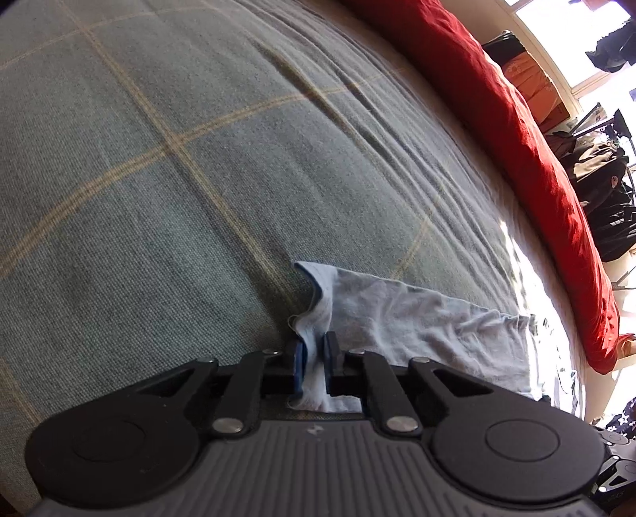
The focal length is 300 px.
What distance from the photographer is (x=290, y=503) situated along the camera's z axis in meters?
0.039

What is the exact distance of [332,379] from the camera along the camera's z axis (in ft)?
0.319

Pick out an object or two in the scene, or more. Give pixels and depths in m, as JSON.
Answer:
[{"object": "red blanket", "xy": [516, 131], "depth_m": 0.480}, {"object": "grey-green bedcover", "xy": [158, 158], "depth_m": 0.138}, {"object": "pale blue garment", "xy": [417, 330], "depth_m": 0.208}]

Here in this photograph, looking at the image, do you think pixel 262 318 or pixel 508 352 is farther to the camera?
pixel 508 352

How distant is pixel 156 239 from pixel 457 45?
66.8cm

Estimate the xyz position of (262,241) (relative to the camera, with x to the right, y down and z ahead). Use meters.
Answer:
(-0.029, -0.015, 0.162)

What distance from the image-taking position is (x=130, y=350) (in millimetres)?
106

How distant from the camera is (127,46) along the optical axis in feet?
0.469

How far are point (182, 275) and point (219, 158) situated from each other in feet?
0.248

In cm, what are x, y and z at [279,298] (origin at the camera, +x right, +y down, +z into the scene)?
(-1.9, 1.6, 15.8)

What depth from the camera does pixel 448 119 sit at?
0.474 m

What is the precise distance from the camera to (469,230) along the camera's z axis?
33.2 centimetres

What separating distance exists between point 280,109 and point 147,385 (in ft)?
0.677

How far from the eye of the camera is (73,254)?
3.98 inches

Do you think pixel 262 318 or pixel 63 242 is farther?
pixel 262 318

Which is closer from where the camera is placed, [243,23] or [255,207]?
[255,207]

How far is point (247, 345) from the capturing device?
139mm

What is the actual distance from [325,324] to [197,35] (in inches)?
10.32
